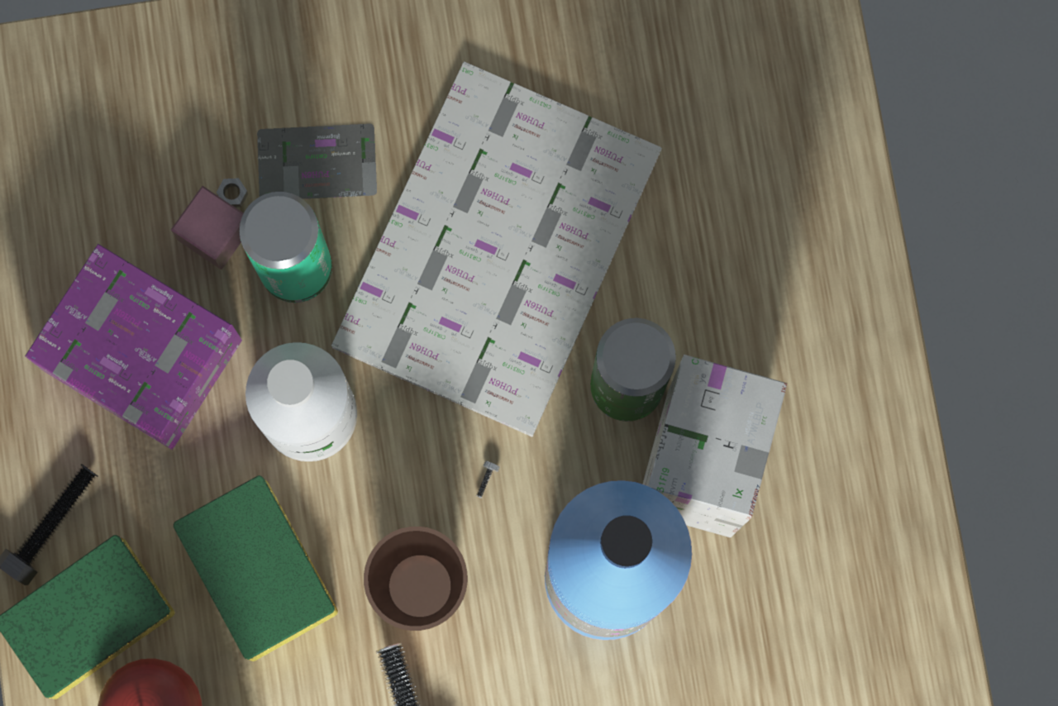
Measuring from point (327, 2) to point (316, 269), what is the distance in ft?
0.757

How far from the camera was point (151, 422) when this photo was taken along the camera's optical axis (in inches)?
64.72

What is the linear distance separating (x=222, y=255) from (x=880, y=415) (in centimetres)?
48.7

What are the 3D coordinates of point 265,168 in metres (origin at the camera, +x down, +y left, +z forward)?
(-0.135, 0.193, 1.741)

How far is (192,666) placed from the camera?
1.683m

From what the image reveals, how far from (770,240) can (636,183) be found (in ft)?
0.349

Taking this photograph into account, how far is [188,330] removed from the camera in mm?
1655

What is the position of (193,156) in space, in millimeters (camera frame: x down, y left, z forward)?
(-144, 246, 1743)

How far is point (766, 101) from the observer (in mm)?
1753

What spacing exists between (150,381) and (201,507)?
9.6 centimetres

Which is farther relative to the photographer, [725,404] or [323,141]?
[323,141]

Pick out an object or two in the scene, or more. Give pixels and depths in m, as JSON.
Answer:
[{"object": "cube", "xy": [209, 227], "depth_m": 1.695}, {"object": "card", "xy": [317, 160], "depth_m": 1.742}]

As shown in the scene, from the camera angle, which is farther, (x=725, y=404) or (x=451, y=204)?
(x=451, y=204)

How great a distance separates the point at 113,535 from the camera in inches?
65.70

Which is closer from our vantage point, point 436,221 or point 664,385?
point 664,385

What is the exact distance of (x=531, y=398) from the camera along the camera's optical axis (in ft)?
5.597

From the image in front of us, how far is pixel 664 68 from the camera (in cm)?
175.7

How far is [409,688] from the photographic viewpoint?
1.653m
